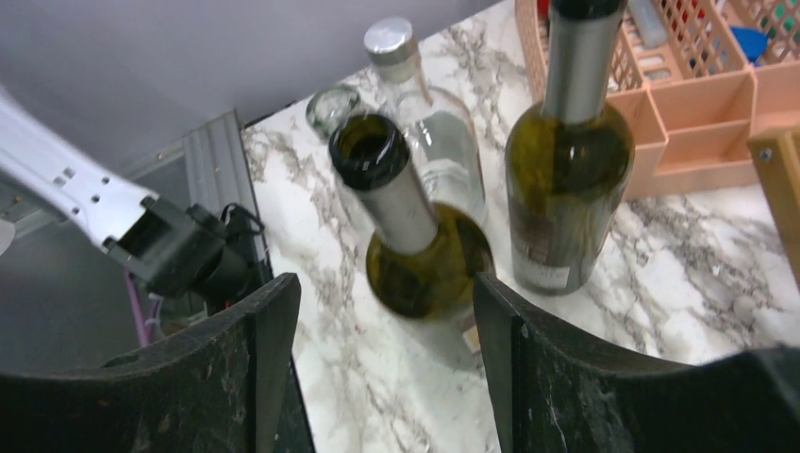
**Question:** So, are my fingers currently left of the bottle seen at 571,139? True or false?
**Answer:** True.

**Question:** Given that the bottle won't move, must the silver cap seen at 390,41 go left or right to reach it?
**Answer:** Right.

**Question:** In the image, is the silver cap seen at 390,41 down or up with respect to the bottle?
**Answer:** Up.

